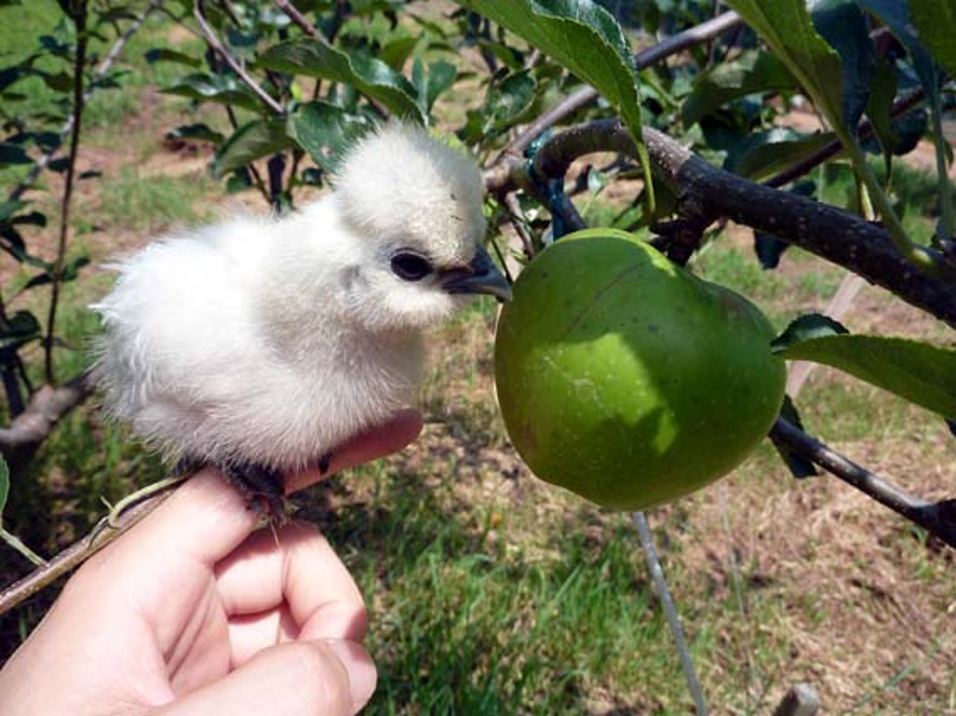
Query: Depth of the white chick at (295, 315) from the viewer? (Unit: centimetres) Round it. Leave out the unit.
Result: 35
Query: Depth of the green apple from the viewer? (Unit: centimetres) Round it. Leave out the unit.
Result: 28
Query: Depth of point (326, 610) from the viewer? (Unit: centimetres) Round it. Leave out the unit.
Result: 40
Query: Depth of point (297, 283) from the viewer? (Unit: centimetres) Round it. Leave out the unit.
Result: 34
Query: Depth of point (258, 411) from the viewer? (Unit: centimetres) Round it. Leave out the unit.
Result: 36
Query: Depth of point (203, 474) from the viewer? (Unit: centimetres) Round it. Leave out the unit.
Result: 38
